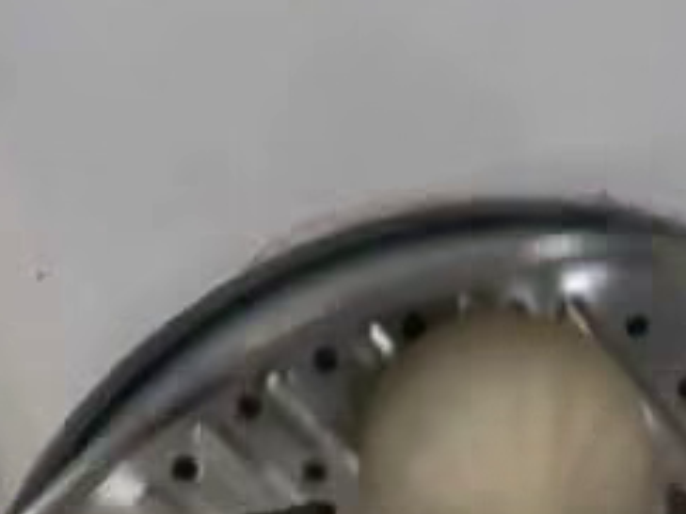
1. I need the depth offset of the spot at (280, 193) relative to the spot at (385, 436), please.
152 millimetres
2. Could you check which is nearer to the camera, the spot at (314, 80) or the cream-white round dough bun at (509, 439)?
the cream-white round dough bun at (509, 439)
3. Calculate the distance from the spot at (199, 399) to the cream-white round dough bun at (509, 439).
77 millimetres
4. In this picture, how far from the camera is the spot at (199, 399)?
234 millimetres
5. Say how far the spot at (303, 461) is from the spot at (385, 436).
27 millimetres
6. Work out which of the spot at (303, 461) and the spot at (379, 66) is closer to the camera.
the spot at (303, 461)
